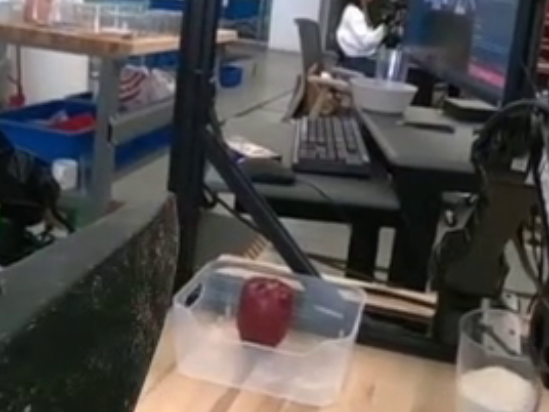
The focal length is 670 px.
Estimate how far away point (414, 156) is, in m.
1.28
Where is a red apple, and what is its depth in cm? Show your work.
Location: (265, 316)
Edges: (238, 307), (291, 316)
Size in the image = √((291 - 238)² + (316 - 307)²) = 54 px
True size ≈ 6.1 cm
Depth = focal length · true size / size in the image = 670 · 6.1 / 54 = 75.7 cm
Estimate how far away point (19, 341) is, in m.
0.07
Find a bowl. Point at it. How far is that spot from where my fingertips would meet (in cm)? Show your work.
Where the fingertips would meet: pixel (401, 226), depth ≈ 10.9 cm
Bowl: pixel (382, 97), depth ≈ 173.6 cm
Forward = object depth - fingertip depth = 173.6 - 10.9 = 162.7 cm
Right of the fingertips ≈ 10.6 cm
Down from the fingertips ≈ -6.1 cm
Straight-line distance = √(forward² + right² + down²) = √(162.7² + 10.6² + (-6.1)²) = 163.2 cm
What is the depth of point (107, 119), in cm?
261.3
